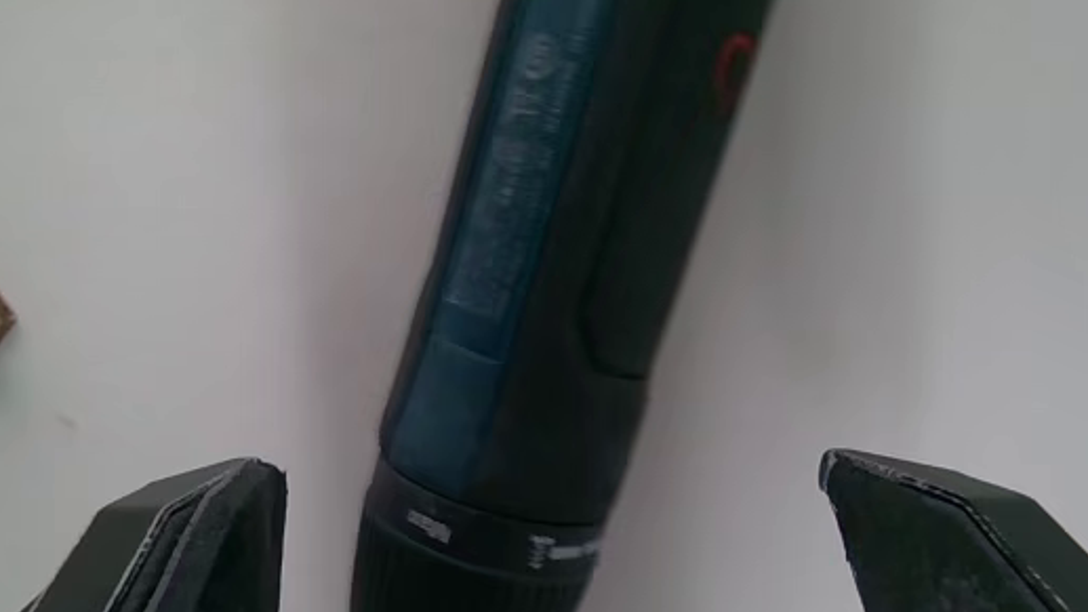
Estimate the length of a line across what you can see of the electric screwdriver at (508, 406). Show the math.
Real size ≈ 4.0 cm
Endpoints: (397, 370), (633, 448)
Size in pixels = sqrt((633 - 397)^2 + (448 - 370)^2) = 249 px
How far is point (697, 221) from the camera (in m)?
0.124
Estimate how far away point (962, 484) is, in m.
0.080
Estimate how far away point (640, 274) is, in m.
0.120
